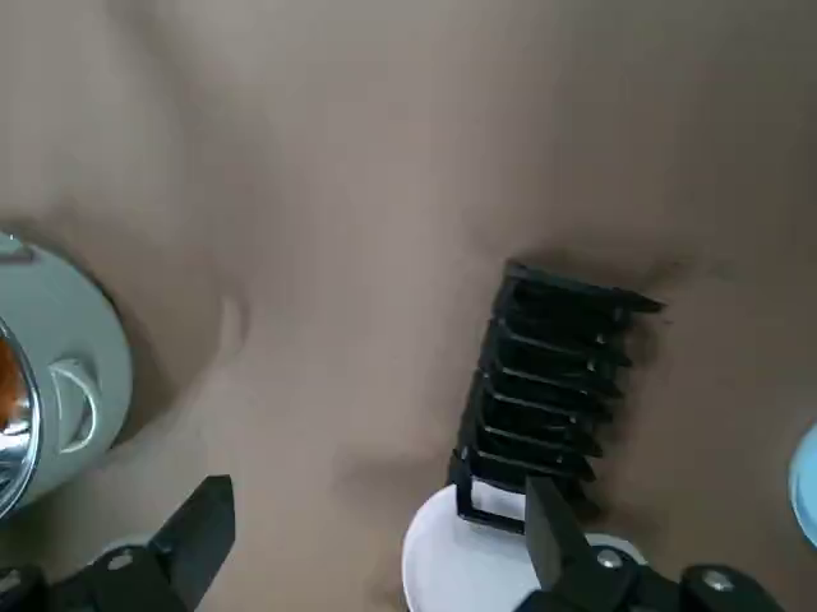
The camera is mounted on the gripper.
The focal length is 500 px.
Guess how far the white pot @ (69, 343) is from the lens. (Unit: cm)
40.3 centimeters
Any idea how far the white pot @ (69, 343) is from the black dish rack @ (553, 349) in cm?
41.1 centimeters
